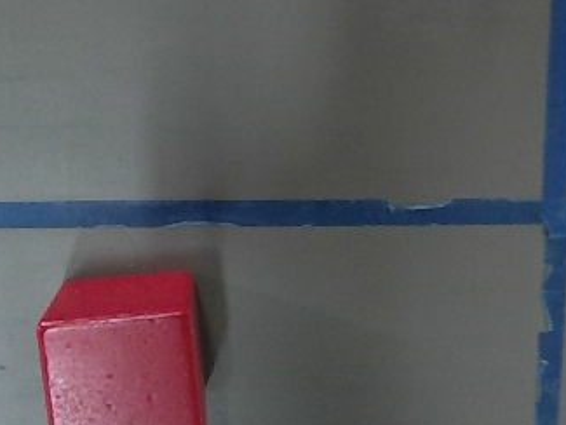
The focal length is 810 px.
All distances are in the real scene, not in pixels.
| distance from point x=269, y=175 to point x=418, y=44 | 2.8 inches |
| farther of point x=429, y=347 and point x=56, y=368 | point x=429, y=347 |
| camera depth of point x=418, y=44 | 11.4 inches |
| point x=544, y=326 depth estimate | 12.3 inches |
